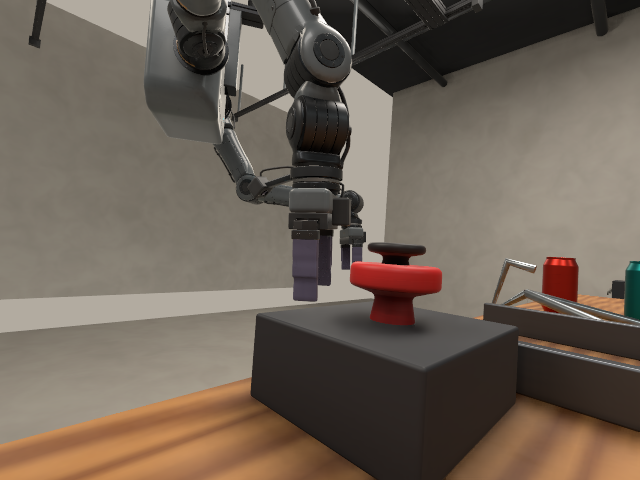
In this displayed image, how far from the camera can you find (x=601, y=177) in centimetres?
386.8

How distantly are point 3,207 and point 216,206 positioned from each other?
2.905m

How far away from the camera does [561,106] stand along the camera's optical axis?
165.47 inches

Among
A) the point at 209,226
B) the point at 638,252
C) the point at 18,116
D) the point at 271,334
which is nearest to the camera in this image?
the point at 271,334

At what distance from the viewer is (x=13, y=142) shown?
4.121 metres

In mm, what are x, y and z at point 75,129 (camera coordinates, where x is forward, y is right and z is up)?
(4568, -3498, 1581)

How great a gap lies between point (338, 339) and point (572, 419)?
0.161 meters

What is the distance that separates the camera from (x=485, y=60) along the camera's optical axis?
4.923m

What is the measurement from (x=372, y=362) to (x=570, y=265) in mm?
647

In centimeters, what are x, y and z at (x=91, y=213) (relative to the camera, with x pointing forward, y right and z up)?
(472.3, -338.1, 39.2)

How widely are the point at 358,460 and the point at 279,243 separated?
712.8cm

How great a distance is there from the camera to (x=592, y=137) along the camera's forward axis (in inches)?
155.72

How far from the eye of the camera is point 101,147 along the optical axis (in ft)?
15.721

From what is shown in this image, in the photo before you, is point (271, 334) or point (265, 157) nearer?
point (271, 334)

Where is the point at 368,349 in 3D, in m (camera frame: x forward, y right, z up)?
(0.135, 0.021, -0.046)

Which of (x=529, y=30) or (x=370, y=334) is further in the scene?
(x=529, y=30)

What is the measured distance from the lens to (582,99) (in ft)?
13.296

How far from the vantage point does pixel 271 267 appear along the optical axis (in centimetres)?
705.9

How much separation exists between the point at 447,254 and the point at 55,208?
5.800 m

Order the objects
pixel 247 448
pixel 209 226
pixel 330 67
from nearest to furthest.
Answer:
pixel 247 448
pixel 330 67
pixel 209 226

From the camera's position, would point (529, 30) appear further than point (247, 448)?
Yes

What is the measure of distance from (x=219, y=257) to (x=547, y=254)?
5.320 m

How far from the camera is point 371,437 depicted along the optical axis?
5.11 inches
